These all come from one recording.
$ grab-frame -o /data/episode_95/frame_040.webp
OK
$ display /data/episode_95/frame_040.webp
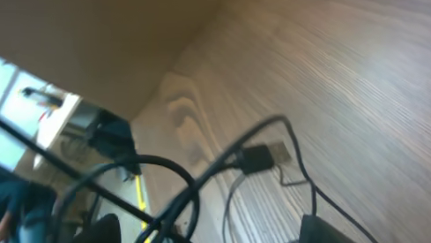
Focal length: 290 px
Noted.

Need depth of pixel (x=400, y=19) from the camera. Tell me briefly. 14.1 in.
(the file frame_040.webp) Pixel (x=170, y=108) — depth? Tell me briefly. Maybe 27.3 in.
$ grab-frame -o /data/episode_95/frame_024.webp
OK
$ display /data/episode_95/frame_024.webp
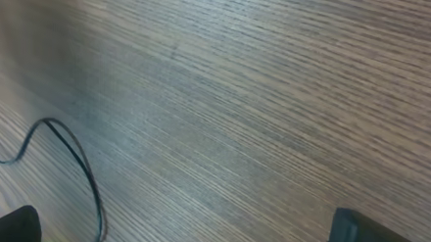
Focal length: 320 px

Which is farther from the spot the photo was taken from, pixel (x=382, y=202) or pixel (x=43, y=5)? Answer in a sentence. Pixel (x=43, y=5) is deeper.
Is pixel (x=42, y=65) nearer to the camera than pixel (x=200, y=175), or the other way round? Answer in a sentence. Pixel (x=200, y=175) is nearer the lens.
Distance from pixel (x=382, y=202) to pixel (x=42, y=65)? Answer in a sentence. It's about 10.6 in.
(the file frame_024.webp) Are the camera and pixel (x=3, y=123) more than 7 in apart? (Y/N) Y
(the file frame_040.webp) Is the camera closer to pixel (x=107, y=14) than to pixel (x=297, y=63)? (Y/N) N
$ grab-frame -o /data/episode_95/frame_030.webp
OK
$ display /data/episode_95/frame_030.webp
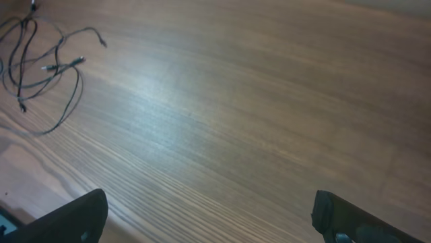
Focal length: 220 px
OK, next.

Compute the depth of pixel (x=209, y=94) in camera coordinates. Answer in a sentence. Its depth is about 18.8 in.
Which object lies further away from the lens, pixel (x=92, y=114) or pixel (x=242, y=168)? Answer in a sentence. Pixel (x=92, y=114), it's more distant.
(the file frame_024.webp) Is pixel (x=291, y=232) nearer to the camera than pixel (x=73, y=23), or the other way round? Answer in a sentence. I'd say pixel (x=291, y=232).
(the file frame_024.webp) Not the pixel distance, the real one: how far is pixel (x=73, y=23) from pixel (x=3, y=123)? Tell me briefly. About 6.8 in apart.
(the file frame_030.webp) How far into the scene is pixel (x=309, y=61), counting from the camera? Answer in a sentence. The depth is 18.1 in.
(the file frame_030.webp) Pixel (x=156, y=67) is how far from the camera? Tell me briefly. Roughly 20.6 in.
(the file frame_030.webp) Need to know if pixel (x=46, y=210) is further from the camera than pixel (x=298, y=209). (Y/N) Y
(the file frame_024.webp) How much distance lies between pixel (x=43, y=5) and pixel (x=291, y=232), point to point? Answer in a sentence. It's about 9.9 in.
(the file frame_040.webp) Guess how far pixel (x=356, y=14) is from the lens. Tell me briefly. About 16.1 in from the camera.
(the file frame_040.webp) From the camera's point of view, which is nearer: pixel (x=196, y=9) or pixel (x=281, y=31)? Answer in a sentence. Pixel (x=281, y=31) is the nearer one.
